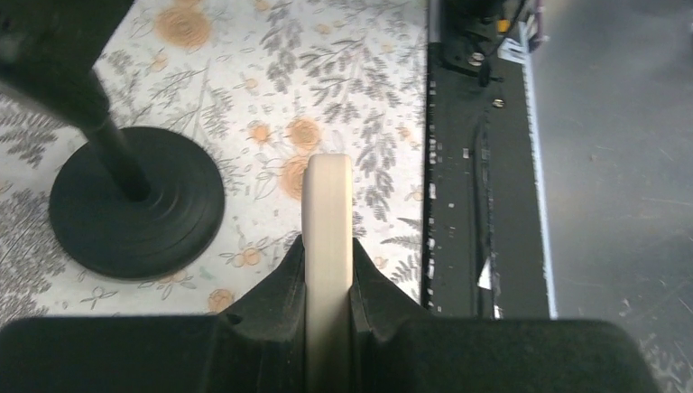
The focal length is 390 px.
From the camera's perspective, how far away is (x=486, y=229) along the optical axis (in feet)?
1.190

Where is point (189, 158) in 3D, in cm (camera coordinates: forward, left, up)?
(28.7, 11.8, 2.8)

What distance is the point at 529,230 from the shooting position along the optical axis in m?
0.376

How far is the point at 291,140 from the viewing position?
0.331 m

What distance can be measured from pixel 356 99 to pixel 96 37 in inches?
10.88

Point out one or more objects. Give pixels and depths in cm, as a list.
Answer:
- phone (327,191): 10.0 cm

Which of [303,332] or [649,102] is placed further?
[649,102]

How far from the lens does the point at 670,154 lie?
0.487 metres

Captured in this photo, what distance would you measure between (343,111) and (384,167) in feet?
0.211

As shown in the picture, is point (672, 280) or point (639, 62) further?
point (639, 62)

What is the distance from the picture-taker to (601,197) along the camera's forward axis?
42.3 centimetres

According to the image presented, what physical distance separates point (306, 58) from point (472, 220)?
0.713 feet

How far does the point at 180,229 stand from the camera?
0.874ft

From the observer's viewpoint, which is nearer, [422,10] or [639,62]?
[422,10]

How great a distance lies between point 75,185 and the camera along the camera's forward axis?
251 millimetres

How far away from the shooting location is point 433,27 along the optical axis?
430mm

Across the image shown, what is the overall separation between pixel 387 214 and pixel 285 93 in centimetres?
14.0

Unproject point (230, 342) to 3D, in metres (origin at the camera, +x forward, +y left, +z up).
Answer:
(0.041, 0.012, -0.016)
